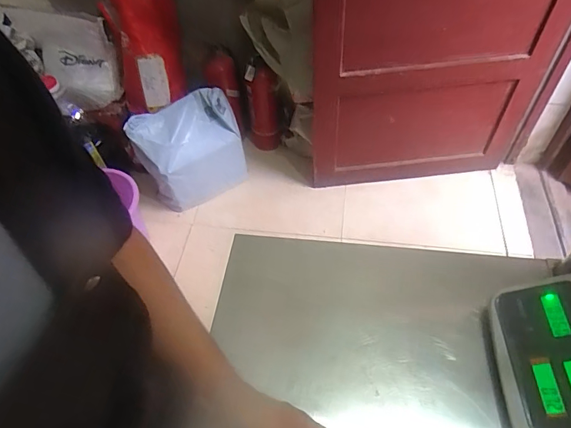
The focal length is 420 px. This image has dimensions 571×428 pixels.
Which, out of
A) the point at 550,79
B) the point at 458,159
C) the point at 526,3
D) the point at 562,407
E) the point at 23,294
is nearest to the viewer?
the point at 23,294

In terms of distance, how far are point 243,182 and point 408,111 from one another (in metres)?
0.711

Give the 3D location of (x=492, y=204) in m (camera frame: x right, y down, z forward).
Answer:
(0.830, -0.037, 1.692)

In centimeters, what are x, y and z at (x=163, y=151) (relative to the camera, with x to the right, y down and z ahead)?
(-42.9, -21.8, 148.0)

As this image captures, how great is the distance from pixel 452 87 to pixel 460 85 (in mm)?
28

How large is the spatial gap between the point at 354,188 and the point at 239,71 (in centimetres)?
65.6

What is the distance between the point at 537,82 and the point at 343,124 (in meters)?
0.644

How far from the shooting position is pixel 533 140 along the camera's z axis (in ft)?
5.492

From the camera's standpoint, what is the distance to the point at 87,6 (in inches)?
60.79

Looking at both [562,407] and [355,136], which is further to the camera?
[355,136]

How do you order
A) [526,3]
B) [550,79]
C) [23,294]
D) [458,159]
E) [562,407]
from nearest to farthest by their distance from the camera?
[23,294]
[562,407]
[526,3]
[550,79]
[458,159]

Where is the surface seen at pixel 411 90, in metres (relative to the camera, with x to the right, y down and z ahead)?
(0.428, -0.419, 1.433)

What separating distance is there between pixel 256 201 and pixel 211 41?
653 millimetres

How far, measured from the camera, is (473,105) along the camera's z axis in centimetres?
151.0

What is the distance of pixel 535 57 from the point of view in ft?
4.308

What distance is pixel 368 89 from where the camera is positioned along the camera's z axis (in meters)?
1.398

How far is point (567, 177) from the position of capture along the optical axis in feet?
5.648

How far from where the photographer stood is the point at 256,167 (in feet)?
5.967

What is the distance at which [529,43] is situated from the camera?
50.24 inches

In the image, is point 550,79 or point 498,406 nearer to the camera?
point 498,406

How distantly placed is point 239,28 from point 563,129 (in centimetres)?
126.2

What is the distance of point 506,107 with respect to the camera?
1.492m
